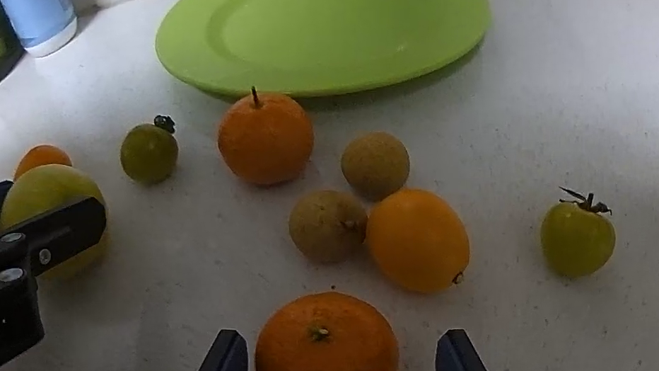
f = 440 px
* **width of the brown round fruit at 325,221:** 1 inch
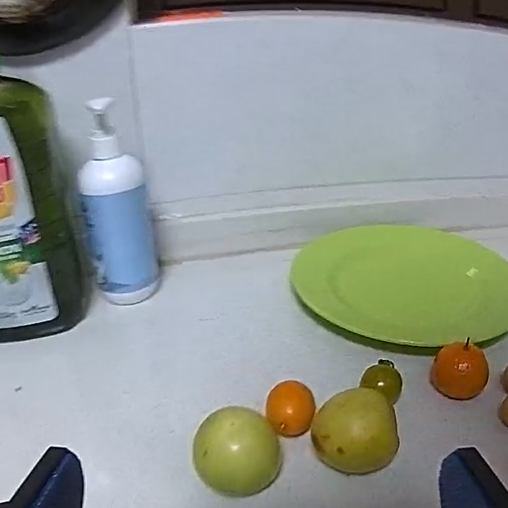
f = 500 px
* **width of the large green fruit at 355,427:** 2 inches
